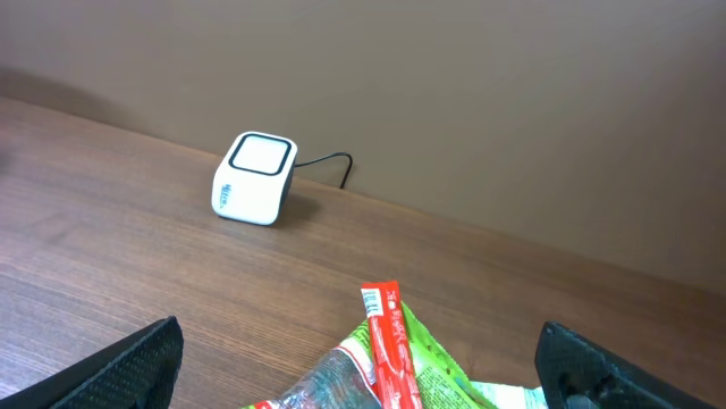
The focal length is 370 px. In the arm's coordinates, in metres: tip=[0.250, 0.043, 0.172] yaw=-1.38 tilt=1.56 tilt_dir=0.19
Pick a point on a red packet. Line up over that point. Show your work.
Red packet: at (389, 370)
Going straight down, the gripper lands: below the image
Offset right in the image ≈ 0.053 m
Offset up in the image ≈ 0.119 m
Image right, in the arm's axes = (cos(yaw), sin(yaw)) = (cos(-1.38), sin(-1.38)) = (0.190, -0.982)
Image up, in the arm's axes = (-sin(yaw), cos(yaw)) = (0.982, 0.190)
Move = offset right * image right + offset up * image up = 0.053 * (0.190, -0.982) + 0.119 * (0.982, 0.190) = (0.127, -0.029) m
New position = tip + move = (0.250, 0.043) + (0.127, -0.029) = (0.377, 0.014) m
Distance to move = sqrt(0.127^2 + (-0.029)^2) = 0.130 m
Already lined up (within 0.02 m)? 0.130 >= 0.02, so no
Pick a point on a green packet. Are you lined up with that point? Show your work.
Green packet: at (336, 385)
Going straight down, the gripper lands: below the image
Offset right in the image ≈ 0.016 m
Offset up in the image ≈ 0.112 m
Image right, in the arm's axes = (cos(yaw), sin(yaw)) = (cos(-1.38), sin(-1.38)) = (0.190, -0.982)
Image up, in the arm's axes = (-sin(yaw), cos(yaw)) = (0.982, 0.190)
Move = offset right * image right + offset up * image up = 0.016 * (0.190, -0.982) + 0.112 * (0.982, 0.190) = (0.113, 0.006) m
New position = tip + move = (0.250, 0.043) + (0.113, 0.006) = (0.363, 0.049) m
Distance to move = sqrt(0.113^2 + 0.006^2) = 0.113 m
Lined up (within 0.02 m)? 0.113 >= 0.02, so no
